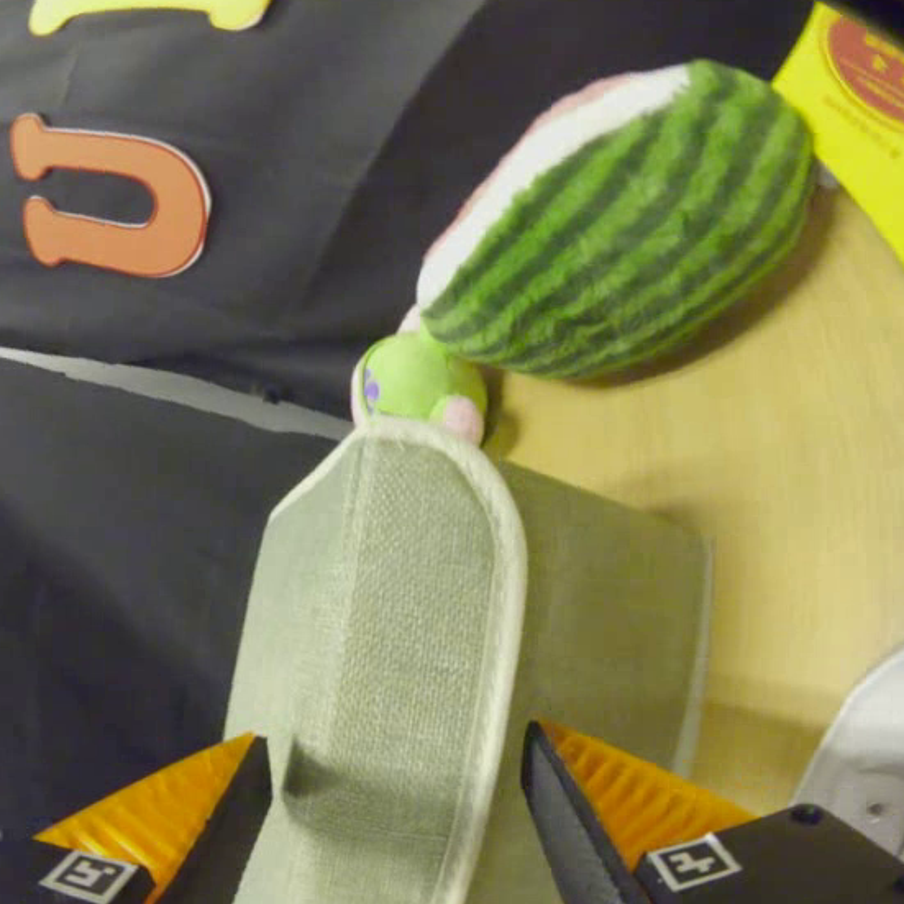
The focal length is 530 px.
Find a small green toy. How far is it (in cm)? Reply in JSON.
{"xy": [417, 383], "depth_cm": 39.9}
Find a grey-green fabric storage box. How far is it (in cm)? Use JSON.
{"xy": [614, 627], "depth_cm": 16.4}
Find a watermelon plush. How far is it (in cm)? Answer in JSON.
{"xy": [630, 227], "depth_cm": 16.8}
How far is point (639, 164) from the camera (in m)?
0.144
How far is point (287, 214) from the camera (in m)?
0.495
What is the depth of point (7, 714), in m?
0.724
